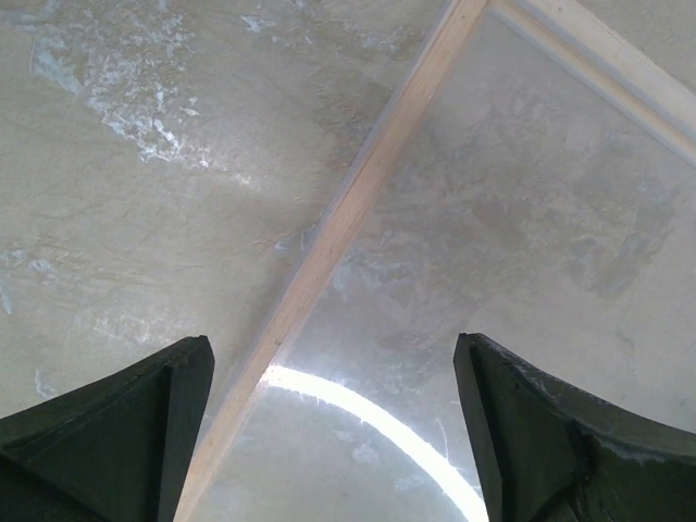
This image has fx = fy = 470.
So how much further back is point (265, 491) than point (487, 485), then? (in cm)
~15.4 cm
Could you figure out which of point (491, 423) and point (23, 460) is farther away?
point (491, 423)
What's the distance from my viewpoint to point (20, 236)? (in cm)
~23.0 cm
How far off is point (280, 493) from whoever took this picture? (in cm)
~27.9 cm
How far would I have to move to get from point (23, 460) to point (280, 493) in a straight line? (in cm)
~24.1 cm
